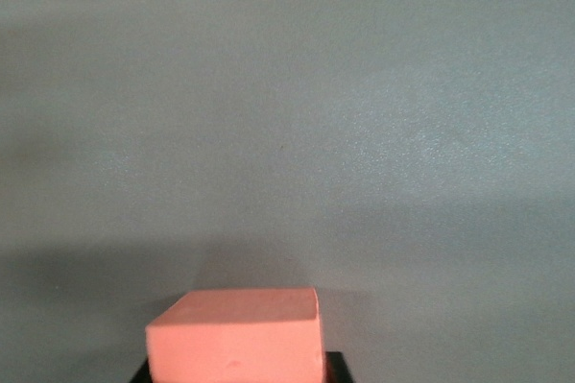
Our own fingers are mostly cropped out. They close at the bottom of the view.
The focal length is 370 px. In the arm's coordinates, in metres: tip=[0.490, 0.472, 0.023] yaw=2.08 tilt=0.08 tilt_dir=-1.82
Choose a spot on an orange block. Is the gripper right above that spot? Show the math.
Orange block: pixel (234, 347)
Where the gripper would land: (245, 367)
Offset right in the picture ≈ 0.002 m
Offset up in the picture ≈ 0.024 m
Picture right, in the arm's axes = (cos(yaw), sin(yaw)) = (cos(2.08), sin(2.08)) = (-0.487, 0.873)
Picture up, in the arm's axes = (-sin(yaw), cos(yaw)) = (-0.873, -0.487)
Move = offset right · picture right + offset up · picture up = 0.002 · (-0.487, 0.873) + 0.024 · (-0.873, -0.487) = (-0.022, -0.010) m
Target = tip + move = (0.490, 0.472) + (-0.022, -0.010) = (0.468, 0.462) m
Distance to move = √((-0.022)² + (-0.010)²) = 0.024 m
Lined up (within 0.02 m)? 0.024 ≥ 0.02, so no
